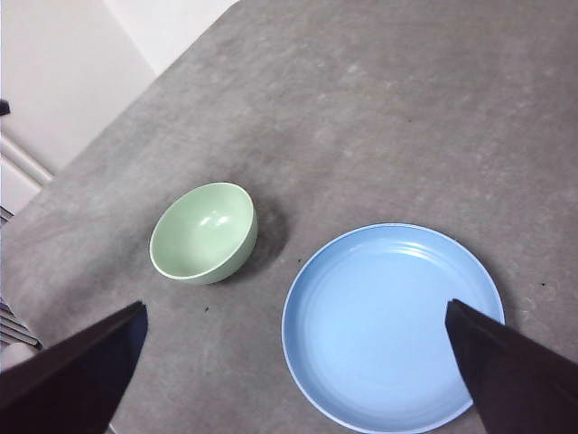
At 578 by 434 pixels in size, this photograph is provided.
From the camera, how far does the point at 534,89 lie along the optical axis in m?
0.502

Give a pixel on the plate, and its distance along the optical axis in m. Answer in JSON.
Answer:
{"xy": [392, 325], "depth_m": 0.392}

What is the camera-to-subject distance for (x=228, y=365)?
0.427 metres

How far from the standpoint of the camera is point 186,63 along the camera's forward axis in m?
0.854

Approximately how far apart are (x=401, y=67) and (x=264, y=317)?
1.378ft

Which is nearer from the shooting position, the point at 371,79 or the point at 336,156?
the point at 336,156

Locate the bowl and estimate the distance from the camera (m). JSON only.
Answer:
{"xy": [203, 233], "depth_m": 0.540}

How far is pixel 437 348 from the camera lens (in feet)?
1.208

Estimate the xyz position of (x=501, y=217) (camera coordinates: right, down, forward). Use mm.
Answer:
(211, 2, 421)

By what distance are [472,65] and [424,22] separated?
5.77 inches

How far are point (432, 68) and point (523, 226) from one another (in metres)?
0.288

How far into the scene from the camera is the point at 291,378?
398 mm

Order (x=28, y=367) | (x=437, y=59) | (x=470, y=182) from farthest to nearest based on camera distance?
(x=437, y=59), (x=470, y=182), (x=28, y=367)

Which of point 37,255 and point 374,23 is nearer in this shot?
point 37,255

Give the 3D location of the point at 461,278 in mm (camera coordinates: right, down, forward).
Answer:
(160, 61, 394)

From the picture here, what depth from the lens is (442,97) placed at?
54.8 centimetres

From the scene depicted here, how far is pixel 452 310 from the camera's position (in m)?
0.117

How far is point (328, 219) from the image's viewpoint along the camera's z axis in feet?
1.624

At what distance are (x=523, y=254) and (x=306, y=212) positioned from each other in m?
0.241
